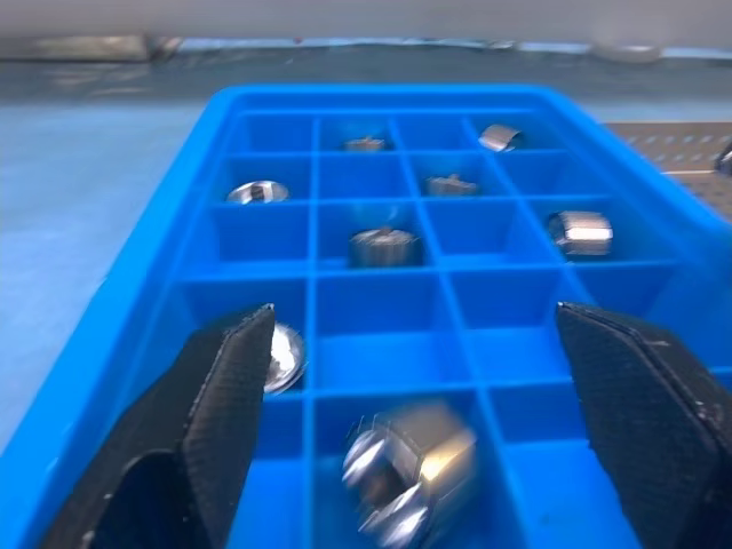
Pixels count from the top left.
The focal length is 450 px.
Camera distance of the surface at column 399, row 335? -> 0.201 meters
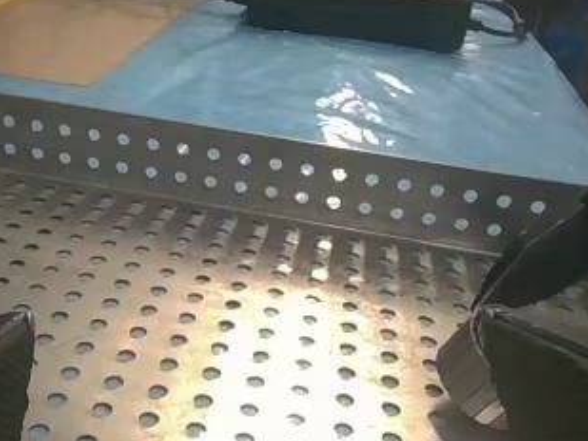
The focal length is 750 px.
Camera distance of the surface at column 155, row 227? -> 0.327 meters
